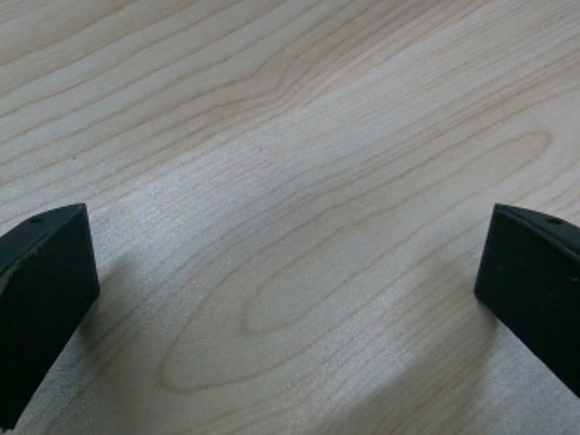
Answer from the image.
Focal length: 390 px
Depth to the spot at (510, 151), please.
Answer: ~8.2 cm
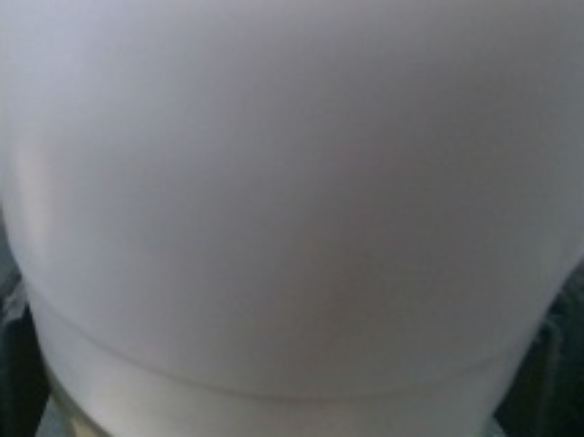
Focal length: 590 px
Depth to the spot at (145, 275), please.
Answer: ~5.1 cm
